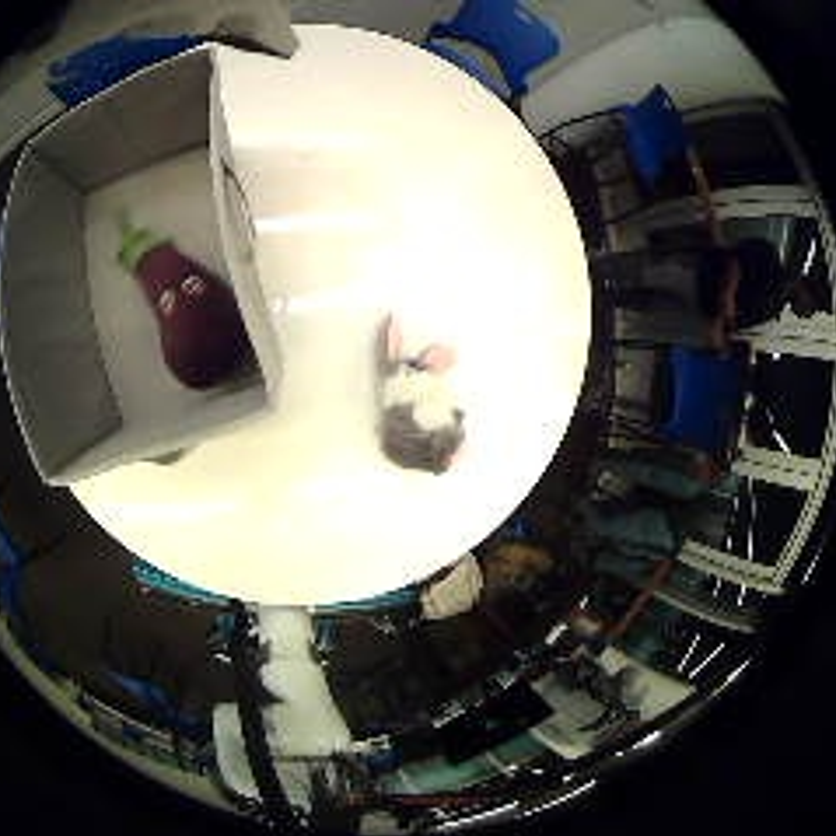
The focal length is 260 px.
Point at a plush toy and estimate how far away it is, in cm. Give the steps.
Location: (421, 421)
Edges: (384, 394), (450, 392)
Size in pixels = sqrt((450 - 384)^2 + (394 - 392)^2) = 66 px
True size: about 7.8 cm
Distance = focal length * true size / size in pixels = 260 * 7.8 / 66 = 30.7 cm
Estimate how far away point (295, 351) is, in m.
0.301
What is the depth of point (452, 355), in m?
0.362
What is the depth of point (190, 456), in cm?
26.3
